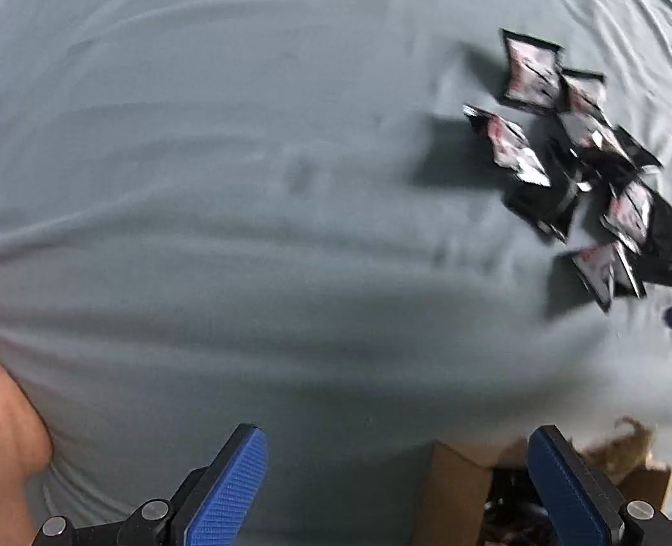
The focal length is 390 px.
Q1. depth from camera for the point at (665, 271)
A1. About 0.178 m.

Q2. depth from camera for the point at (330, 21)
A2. About 0.277 m.

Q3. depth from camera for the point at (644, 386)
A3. About 0.259 m.

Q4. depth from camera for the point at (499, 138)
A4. About 0.241 m.

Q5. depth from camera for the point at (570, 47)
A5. About 0.297 m.

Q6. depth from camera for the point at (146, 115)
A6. About 0.257 m.

